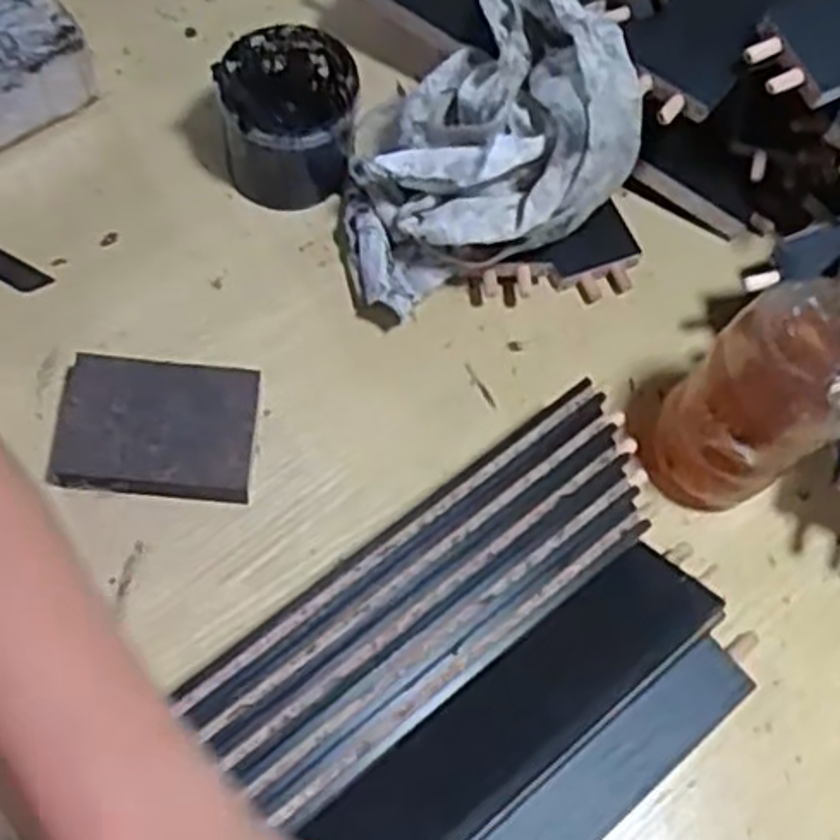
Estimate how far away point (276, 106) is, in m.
0.564
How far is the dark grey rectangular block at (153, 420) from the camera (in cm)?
53.6
